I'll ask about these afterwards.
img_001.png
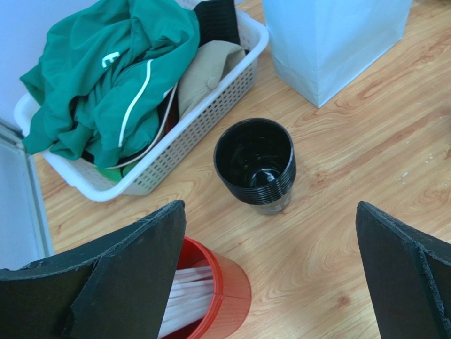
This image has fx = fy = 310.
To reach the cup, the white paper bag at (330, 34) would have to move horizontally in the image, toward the left.
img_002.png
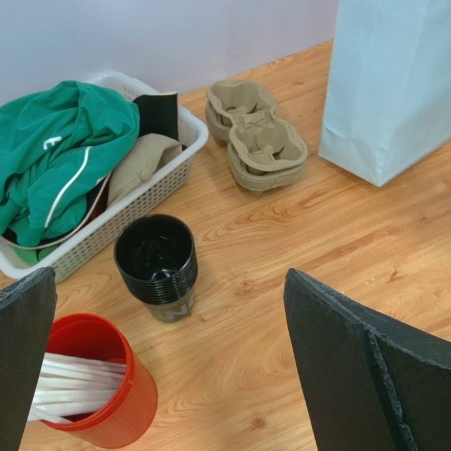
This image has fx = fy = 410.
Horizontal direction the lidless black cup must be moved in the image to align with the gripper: right.
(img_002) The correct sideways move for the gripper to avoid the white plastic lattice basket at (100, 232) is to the right.
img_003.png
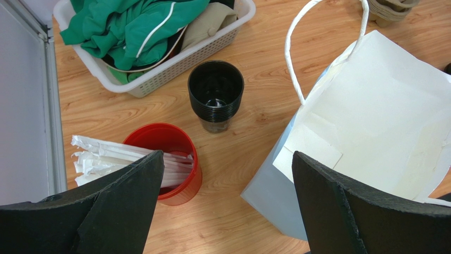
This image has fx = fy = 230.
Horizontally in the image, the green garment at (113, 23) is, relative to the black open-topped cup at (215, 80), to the left.
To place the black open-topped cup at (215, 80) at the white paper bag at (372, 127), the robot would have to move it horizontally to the right in the image.
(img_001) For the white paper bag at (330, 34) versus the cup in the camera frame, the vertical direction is up.
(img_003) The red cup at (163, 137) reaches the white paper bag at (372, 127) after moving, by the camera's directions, 33.1 centimetres to the right, 1.5 centimetres up and 0.5 centimetres back.
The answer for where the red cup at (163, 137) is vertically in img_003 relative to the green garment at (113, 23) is down.
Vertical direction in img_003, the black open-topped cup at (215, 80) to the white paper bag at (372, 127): down.
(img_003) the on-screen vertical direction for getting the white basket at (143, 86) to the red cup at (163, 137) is down
